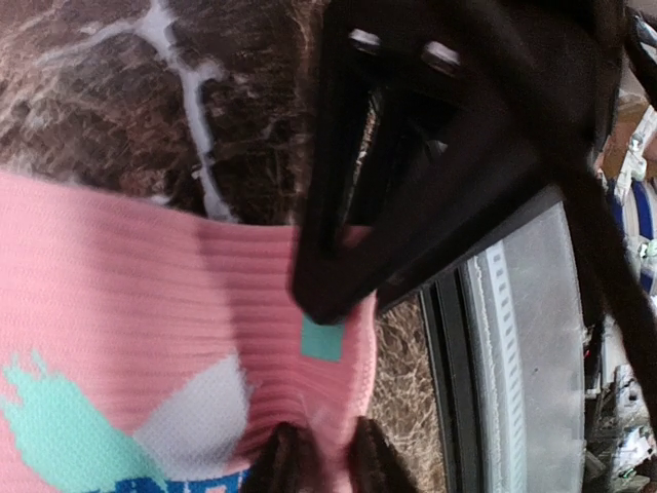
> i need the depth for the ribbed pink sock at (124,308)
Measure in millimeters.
77 mm
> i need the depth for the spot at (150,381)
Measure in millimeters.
76 mm
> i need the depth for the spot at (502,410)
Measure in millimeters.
205 mm
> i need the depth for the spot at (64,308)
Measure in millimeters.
66 mm
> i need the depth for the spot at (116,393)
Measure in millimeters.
69 mm
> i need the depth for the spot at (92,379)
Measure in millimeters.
66 mm
